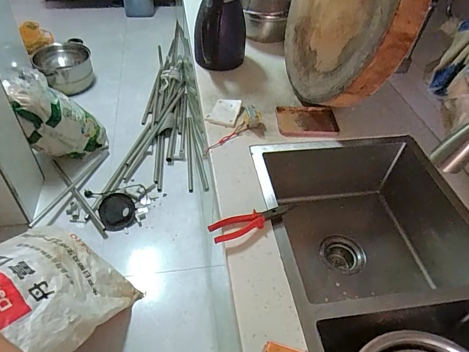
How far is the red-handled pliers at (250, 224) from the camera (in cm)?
68.9
